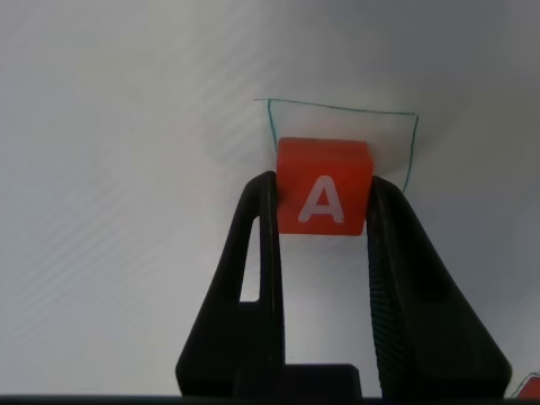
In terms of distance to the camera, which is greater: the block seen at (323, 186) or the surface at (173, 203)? The surface at (173, 203)
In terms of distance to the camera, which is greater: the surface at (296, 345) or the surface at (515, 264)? The surface at (296, 345)
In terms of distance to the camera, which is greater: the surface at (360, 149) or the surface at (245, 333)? The surface at (360, 149)
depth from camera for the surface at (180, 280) 16.5 centimetres
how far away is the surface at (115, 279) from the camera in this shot 16.9 centimetres
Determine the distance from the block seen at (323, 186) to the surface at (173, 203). 6.0 centimetres
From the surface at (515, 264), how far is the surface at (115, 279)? 17.2 centimetres
